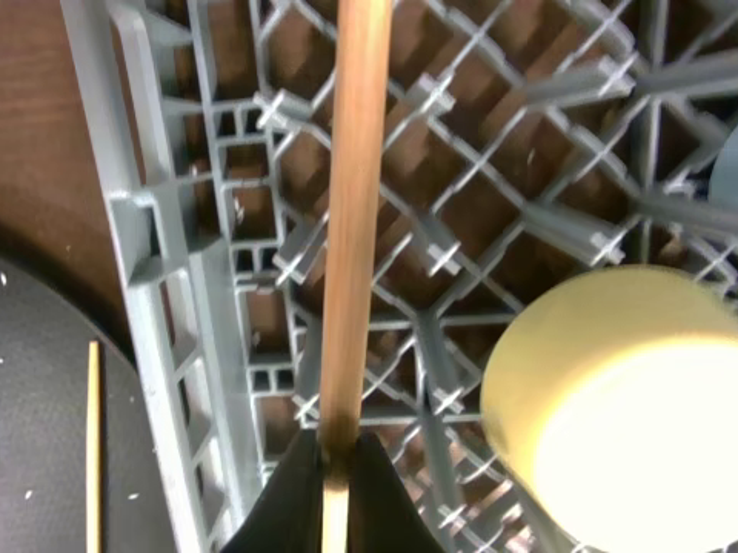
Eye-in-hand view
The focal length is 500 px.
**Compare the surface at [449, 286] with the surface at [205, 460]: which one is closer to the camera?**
surface at [205, 460]

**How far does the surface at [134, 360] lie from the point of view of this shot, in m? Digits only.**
0.277

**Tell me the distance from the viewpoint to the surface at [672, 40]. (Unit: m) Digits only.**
0.234

